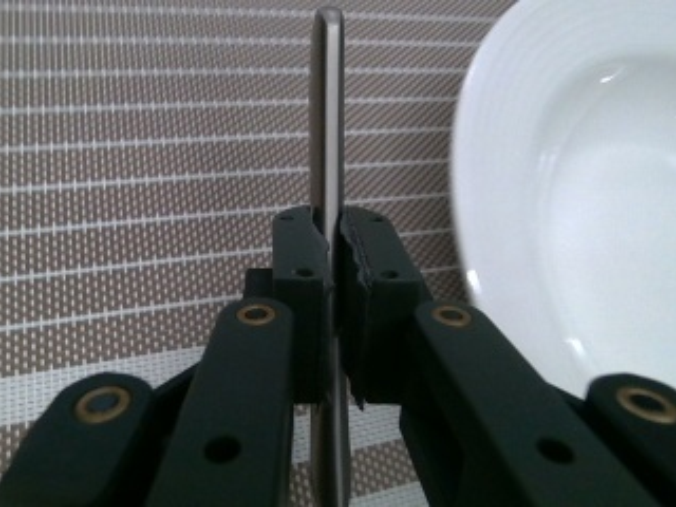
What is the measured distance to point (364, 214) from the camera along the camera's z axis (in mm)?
108

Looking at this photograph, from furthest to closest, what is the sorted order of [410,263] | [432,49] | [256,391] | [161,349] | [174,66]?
1. [432,49]
2. [174,66]
3. [161,349]
4. [410,263]
5. [256,391]

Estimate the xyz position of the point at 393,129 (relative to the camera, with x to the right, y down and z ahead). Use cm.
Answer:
(1.9, -4.3, 16.1)

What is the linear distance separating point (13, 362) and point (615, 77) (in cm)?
20.6

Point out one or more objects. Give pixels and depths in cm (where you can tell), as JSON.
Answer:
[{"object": "white plate", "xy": [611, 180], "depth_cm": 17.2}, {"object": "striped placemat", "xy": [136, 159], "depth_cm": 13.1}, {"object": "thin metal utensil", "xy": [328, 117]}]

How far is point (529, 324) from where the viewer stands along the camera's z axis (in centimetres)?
11.5

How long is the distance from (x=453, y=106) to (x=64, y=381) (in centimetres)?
15.4

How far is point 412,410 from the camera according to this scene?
0.269 feet

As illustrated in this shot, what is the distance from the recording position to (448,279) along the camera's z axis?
0.15 metres

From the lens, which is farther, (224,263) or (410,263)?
(224,263)

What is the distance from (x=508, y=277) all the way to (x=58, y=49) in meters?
0.15

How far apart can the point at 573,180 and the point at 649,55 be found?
0.05 metres

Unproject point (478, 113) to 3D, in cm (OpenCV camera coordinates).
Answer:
(3.8, -3.8, 12.8)

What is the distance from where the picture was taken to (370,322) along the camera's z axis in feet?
0.27

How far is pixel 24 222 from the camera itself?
0.380 feet

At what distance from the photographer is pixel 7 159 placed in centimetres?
12.0

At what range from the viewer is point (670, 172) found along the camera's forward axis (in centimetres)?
18.2

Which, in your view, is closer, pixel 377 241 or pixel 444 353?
pixel 444 353
